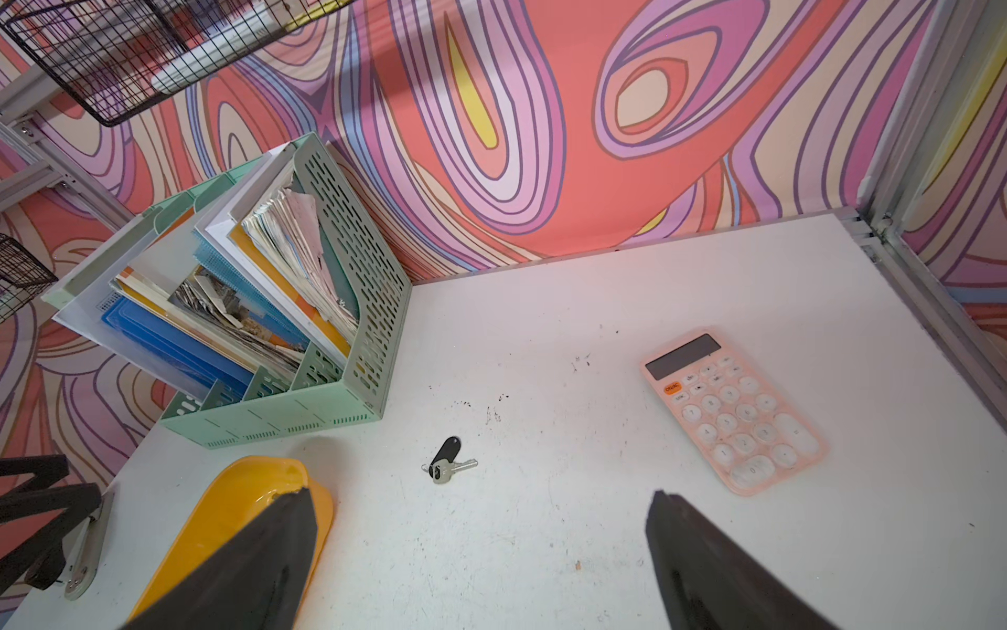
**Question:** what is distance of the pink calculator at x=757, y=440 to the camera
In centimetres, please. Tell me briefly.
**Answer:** The distance from the camera to the pink calculator at x=757, y=440 is 31.3 cm.

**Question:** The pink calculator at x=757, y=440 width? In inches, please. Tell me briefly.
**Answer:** The breadth of the pink calculator at x=757, y=440 is about 3.7 in.

